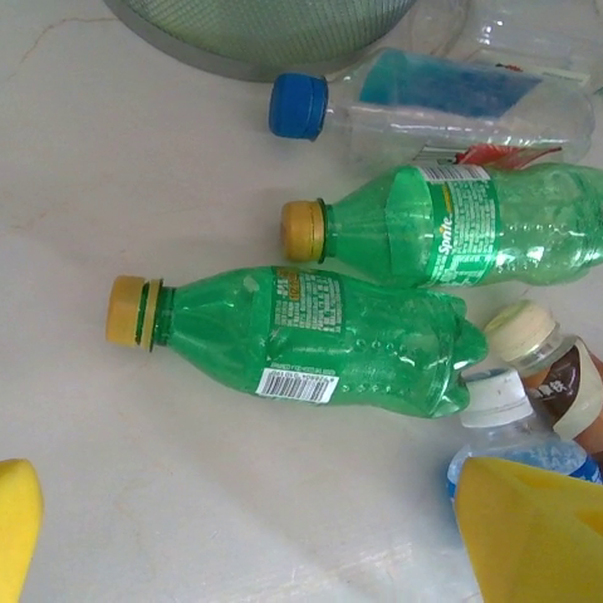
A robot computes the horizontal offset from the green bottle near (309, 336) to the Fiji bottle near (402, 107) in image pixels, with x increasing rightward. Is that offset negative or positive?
positive
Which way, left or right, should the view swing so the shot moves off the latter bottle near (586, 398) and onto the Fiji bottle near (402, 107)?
left
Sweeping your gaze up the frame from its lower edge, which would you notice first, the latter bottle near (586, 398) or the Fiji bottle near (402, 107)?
the latter bottle
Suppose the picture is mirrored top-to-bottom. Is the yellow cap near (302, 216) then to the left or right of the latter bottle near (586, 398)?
left
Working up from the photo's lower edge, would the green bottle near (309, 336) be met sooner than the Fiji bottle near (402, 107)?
yes
